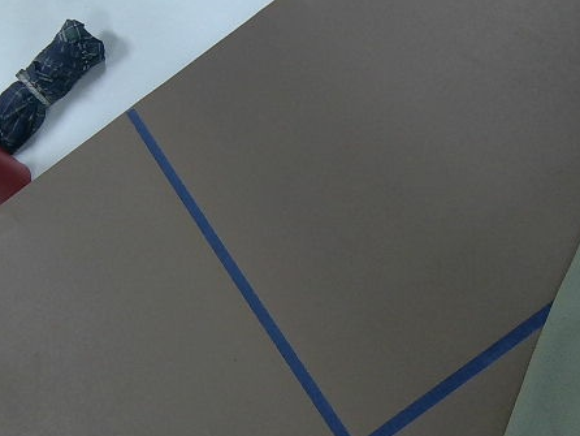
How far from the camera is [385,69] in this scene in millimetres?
561

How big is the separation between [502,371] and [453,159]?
17.7 centimetres

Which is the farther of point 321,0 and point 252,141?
point 321,0

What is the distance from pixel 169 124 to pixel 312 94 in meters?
0.15

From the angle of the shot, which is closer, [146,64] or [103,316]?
[103,316]

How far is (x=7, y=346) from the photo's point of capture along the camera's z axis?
21.83 inches

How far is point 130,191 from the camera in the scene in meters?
0.58

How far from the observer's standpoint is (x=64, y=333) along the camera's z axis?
0.54 metres

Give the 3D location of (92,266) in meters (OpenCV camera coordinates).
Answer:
(-0.185, 0.045, 0.563)

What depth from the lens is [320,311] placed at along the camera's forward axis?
1.603 feet

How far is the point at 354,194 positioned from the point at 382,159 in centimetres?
4.0

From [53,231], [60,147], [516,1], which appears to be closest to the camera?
[516,1]

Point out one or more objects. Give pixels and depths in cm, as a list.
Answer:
- folded umbrella (39, 86): 79.0 cm

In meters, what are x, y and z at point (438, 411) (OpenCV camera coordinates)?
(0.108, 0.141, 0.436)

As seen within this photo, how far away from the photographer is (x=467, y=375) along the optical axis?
0.44 meters

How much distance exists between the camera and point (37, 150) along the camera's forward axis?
78.2 centimetres

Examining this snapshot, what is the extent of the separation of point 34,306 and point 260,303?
224mm

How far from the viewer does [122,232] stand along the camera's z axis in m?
0.57
